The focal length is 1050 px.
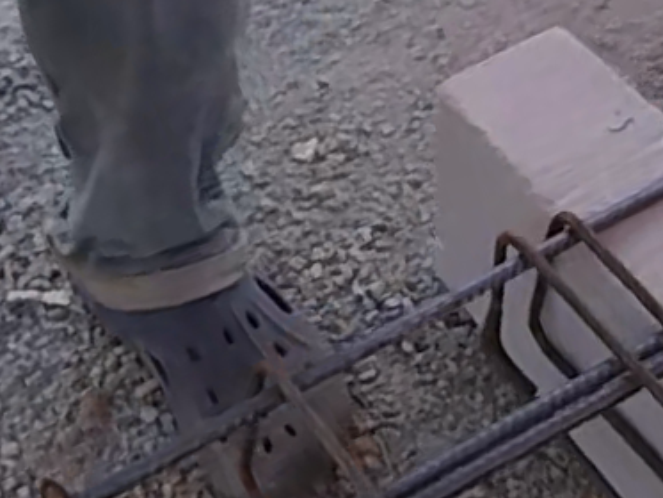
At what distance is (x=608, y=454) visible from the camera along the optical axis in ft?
1.933

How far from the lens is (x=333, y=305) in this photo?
2.531 feet

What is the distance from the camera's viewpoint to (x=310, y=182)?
2.752ft

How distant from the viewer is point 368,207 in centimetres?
82.3

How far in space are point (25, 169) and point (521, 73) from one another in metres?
0.436

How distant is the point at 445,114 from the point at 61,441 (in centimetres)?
33.6

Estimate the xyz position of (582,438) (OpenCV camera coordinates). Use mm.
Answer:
(147, 110, 599)

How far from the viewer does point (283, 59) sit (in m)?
0.922

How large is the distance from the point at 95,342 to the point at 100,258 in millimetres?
120

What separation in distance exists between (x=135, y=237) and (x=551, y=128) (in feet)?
0.819

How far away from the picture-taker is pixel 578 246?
0.546 metres

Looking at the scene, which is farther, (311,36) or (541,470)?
(311,36)

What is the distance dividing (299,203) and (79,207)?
20.7 cm

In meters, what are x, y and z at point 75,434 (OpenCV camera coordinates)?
(-0.167, 0.124, 0.735)

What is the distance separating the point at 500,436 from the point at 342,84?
18.69 inches

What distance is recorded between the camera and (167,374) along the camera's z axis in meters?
0.693

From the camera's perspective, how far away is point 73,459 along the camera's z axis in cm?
72.3

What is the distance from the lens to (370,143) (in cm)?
85.8

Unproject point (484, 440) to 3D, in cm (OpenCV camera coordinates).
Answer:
(7.3, 9.0, 48.8)
